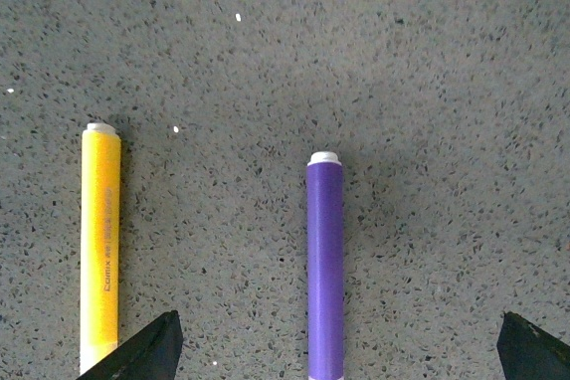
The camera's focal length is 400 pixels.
side-to-side offset of the yellow marker located at (99,139) from fingertips
[centimeters] Reply in plain English. -> Approximately 9.5 cm to the left.
how far is the purple pen located at (325,246) away from the gripper tips
[centimeters] Reply in plain English. -> Close to 7.2 cm.
How far away along the pointing direction is the yellow marker located at (99,139) from the gripper fingertips, in centimeters? Reply in plain English. -> 9.3 cm or so.
